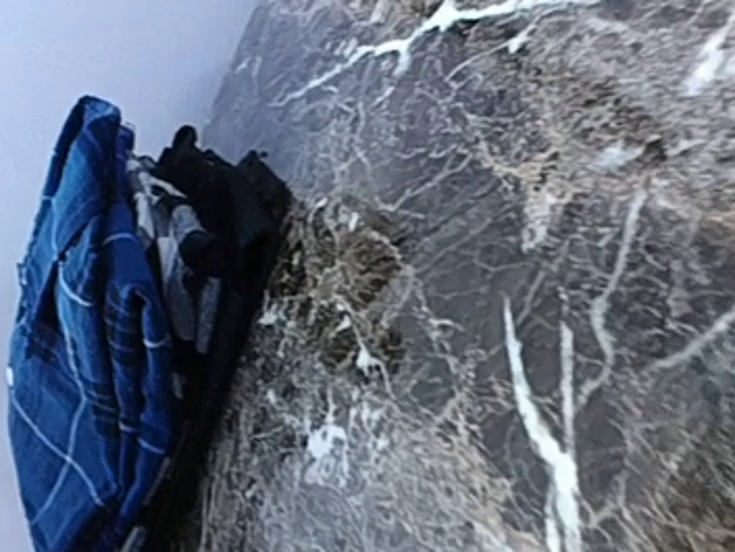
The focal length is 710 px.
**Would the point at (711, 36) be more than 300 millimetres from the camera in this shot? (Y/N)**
N

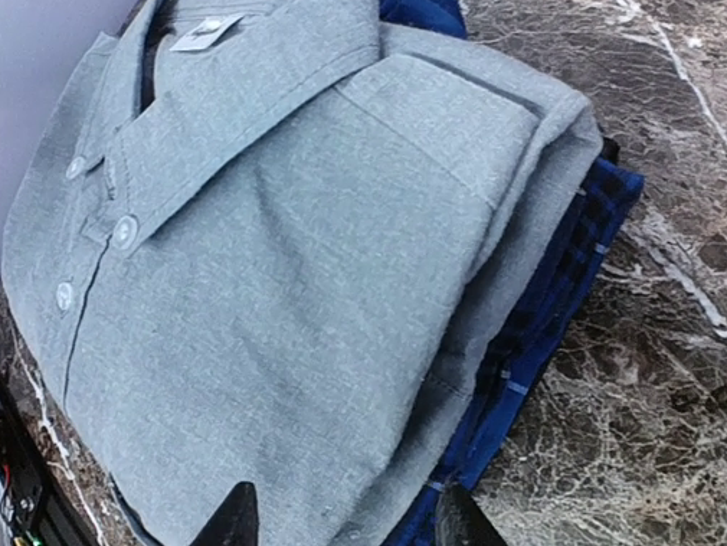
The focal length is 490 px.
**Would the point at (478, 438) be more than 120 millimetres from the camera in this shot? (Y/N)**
Y

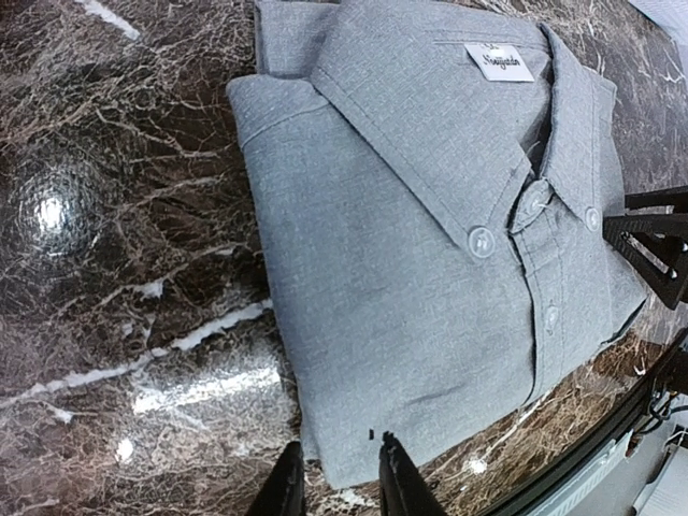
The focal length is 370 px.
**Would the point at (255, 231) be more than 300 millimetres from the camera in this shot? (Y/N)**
N

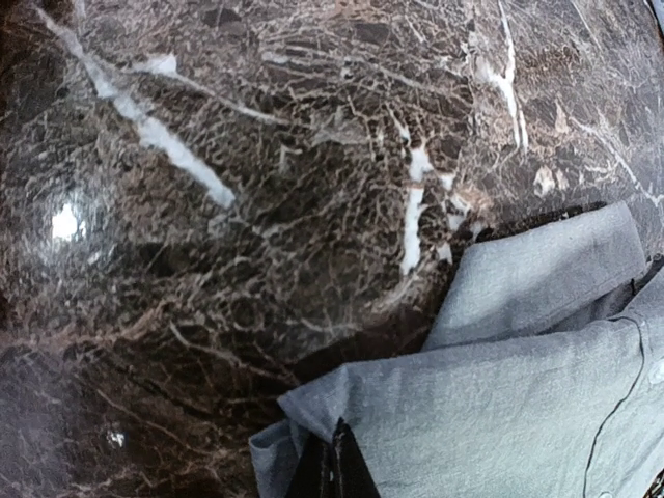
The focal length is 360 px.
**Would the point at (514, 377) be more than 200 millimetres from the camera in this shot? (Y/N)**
N

